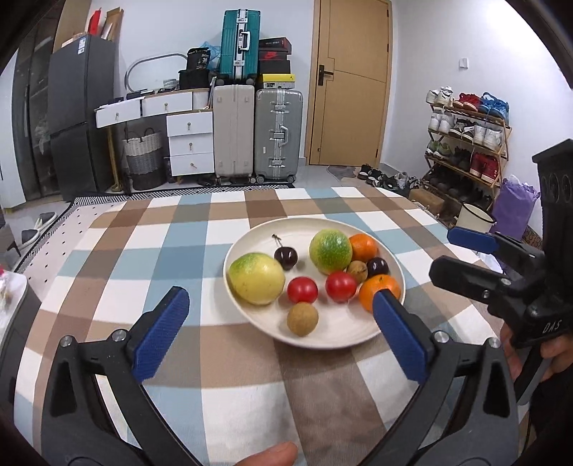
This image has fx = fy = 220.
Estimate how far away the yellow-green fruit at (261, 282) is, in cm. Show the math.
Physical span ≈ 5.2 cm
Edge pixels: (234, 261), (279, 296)
Apparent span = √((279 − 234)² + (296 − 261)²) = 57 px
Depth = focal length × physical span / apparent span = 220 × 5.2 / 57 = 20.1 cm
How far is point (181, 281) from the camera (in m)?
0.23
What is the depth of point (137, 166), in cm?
140.3
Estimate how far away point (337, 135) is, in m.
2.11
